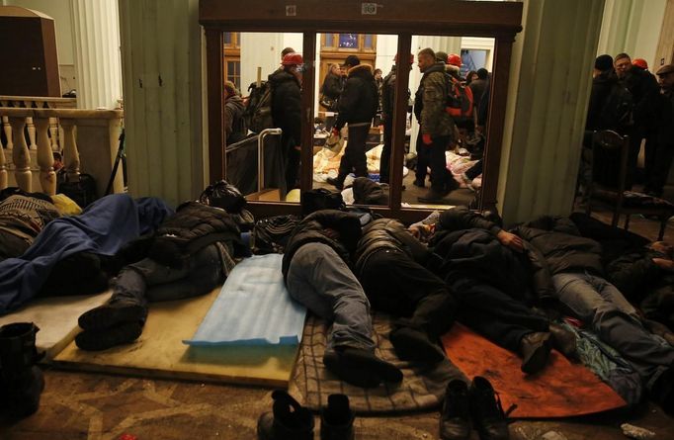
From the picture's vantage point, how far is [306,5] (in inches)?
159

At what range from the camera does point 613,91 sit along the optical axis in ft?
17.3

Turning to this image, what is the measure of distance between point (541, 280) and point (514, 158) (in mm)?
1488

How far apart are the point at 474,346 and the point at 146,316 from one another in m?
1.69

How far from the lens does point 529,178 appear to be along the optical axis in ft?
13.6

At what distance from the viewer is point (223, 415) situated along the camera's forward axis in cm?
197

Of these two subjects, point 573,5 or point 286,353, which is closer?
point 286,353

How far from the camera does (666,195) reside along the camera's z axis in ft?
19.5

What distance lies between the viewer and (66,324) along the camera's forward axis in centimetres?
249

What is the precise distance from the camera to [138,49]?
157 inches

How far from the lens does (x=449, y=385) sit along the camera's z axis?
2.00 metres

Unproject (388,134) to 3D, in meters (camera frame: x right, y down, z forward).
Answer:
(0.60, -0.99, 5.88)

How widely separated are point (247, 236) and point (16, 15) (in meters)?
6.18

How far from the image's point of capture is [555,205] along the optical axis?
416 centimetres

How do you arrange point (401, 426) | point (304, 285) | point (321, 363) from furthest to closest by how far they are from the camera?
point (304, 285) → point (321, 363) → point (401, 426)

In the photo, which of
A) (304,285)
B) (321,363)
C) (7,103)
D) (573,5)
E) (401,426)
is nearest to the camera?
(401,426)

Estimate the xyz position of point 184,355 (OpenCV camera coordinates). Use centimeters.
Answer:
(-70, 62, 232)

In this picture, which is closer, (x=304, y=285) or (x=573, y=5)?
(x=304, y=285)

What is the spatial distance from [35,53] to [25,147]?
3906 millimetres

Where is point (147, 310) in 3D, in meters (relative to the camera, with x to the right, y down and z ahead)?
(-1.01, 0.49, 2.71)

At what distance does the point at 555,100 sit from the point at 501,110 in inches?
16.5

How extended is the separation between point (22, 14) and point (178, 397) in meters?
7.50

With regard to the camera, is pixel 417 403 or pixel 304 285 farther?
pixel 304 285
